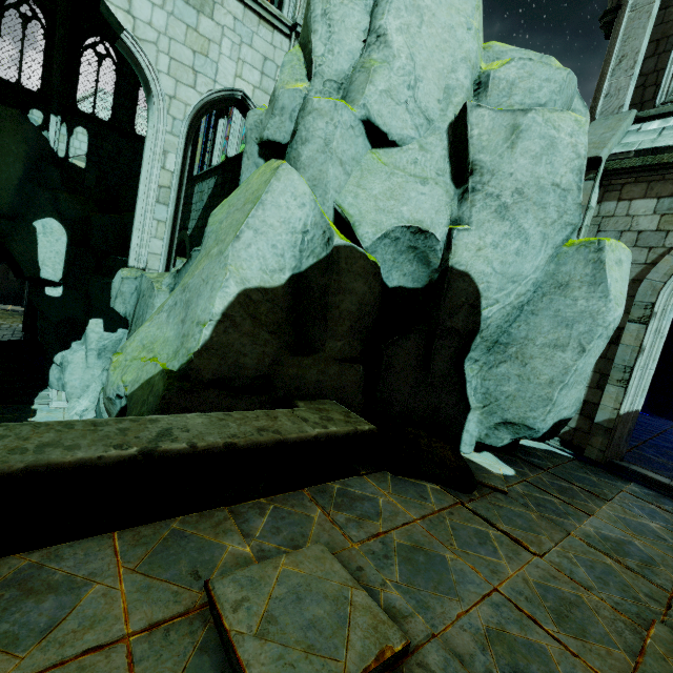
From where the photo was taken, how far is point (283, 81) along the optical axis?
5344 millimetres

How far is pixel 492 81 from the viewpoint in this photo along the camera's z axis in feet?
18.0

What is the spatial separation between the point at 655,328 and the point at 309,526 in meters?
7.51

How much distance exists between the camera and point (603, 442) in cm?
691

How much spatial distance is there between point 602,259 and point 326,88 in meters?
4.94

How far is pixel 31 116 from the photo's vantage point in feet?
56.6

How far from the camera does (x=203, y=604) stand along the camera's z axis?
231 centimetres

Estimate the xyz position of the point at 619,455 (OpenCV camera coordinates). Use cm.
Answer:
(578, 243, 686)

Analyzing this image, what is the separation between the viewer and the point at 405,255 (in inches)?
217

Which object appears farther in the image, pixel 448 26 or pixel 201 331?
pixel 448 26

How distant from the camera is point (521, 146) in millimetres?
4867

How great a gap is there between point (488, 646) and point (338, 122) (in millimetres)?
5977

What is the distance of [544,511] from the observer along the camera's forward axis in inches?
183

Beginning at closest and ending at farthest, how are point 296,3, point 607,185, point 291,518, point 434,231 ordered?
point 291,518 → point 434,231 → point 607,185 → point 296,3

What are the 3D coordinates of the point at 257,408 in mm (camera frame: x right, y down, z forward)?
(-1093, 992, 4633)

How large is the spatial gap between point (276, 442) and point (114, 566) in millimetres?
1507

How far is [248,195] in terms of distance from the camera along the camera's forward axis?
503 cm

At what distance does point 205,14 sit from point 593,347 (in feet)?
36.1

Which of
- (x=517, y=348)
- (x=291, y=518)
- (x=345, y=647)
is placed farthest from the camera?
(x=517, y=348)

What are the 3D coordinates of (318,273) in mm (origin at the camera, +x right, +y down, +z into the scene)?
(-273, -928, 4992)

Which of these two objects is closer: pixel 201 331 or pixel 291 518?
pixel 291 518

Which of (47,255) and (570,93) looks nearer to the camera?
(570,93)

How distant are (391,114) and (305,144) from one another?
149 cm
